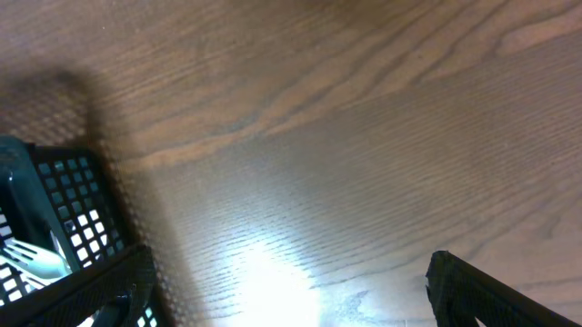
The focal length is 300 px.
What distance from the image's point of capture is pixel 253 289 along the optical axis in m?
0.305

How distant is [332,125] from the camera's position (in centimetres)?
27.6

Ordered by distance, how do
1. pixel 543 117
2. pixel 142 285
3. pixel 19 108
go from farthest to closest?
pixel 19 108, pixel 543 117, pixel 142 285

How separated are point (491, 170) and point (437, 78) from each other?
100 mm

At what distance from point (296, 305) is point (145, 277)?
0.803ft

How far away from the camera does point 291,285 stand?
301 millimetres

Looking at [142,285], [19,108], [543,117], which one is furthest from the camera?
[19,108]

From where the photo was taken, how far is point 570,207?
273mm

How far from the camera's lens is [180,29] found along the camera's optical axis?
27.2 cm

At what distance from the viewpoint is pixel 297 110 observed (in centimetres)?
27.6

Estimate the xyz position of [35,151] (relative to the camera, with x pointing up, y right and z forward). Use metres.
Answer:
(0.008, -0.188, 0.217)

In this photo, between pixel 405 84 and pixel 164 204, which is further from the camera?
pixel 164 204

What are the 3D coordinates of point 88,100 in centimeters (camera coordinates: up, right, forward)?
(6.1, -19.6, 28.7)

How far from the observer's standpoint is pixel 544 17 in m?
0.252

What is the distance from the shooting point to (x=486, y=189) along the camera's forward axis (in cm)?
27.6

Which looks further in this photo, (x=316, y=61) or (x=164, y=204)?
(x=164, y=204)

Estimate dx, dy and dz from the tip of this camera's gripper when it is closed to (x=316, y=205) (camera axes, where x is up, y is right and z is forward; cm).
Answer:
(-0.8, 2.7, 19.3)

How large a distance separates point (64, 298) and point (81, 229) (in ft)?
0.697

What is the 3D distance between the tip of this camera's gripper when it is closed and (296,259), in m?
0.212

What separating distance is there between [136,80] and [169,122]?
5.0 cm

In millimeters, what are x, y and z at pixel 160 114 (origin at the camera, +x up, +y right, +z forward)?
(46, -124, 285)

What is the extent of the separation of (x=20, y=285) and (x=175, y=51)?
0.272 meters

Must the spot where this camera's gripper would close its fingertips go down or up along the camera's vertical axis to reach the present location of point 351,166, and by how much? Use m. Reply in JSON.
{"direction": "up", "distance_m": 0.031}

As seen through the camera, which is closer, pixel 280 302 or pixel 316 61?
pixel 316 61

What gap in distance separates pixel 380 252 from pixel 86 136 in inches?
12.36

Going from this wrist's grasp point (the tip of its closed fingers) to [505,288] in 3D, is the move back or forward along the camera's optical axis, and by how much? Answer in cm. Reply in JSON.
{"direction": "back", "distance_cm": 2.5}

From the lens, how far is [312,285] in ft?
0.985
